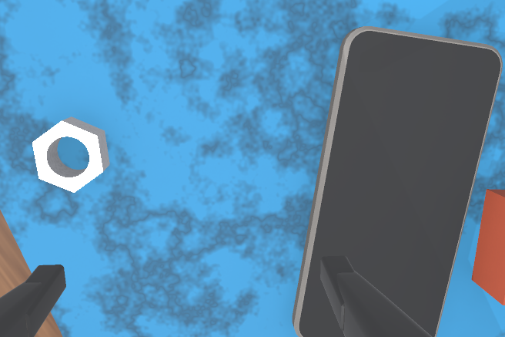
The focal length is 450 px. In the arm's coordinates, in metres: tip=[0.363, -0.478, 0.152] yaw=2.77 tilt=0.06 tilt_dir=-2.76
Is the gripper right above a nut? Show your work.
Nut: at (53, 162)
Going straight down, the gripper lands at: (197, 189)
Error right in the picture: about -0.059 m
Error up in the picture: about 0.016 m
Picture right, in the arm's axes = (cos(yaw), sin(yaw)) = (cos(2.77), sin(2.77)) = (-0.932, 0.363)
Picture up, in the arm's axes = (-sin(yaw), cos(yaw)) = (-0.363, -0.932)
Move = error right * picture right + error up * picture up = -0.059 * (-0.932, 0.363) + 0.016 * (-0.363, -0.932) = (0.049, -0.036) m
New position = tip + move = (0.363, -0.478) + (0.049, -0.036) = (0.412, -0.514) m
Length of the move = sqrt(0.049^2 + (-0.036)^2) = 0.061 m
Lined up (within 0.02 m)? 0.061 >= 0.02, so no
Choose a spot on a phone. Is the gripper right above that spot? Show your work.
Phone: at (397, 170)
Going straight down, the gripper lands at: (197, 189)
Error right in the picture: about 0.087 m
Error up in the picture: about 0.007 m
Picture right, in the arm's axes = (cos(yaw), sin(yaw)) = (cos(2.77), sin(2.77)) = (-0.932, 0.363)
Picture up, in the arm's axes = (-sin(yaw), cos(yaw)) = (-0.363, -0.932)
Move = error right * picture right + error up * picture up = 0.087 * (-0.932, 0.363) + 0.007 * (-0.363, -0.932) = (-0.084, 0.025) m
New position = tip + move = (0.363, -0.478) + (-0.084, 0.025) = (0.279, -0.453) m
Length of the move = sqrt((-0.084)^2 + 0.025^2) = 0.088 m
Lined up (within 0.02 m)? 0.088 >= 0.02, so no
